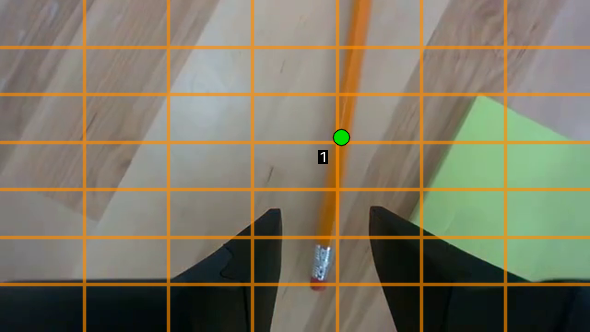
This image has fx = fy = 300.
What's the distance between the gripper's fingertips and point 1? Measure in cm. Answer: 3.7 cm
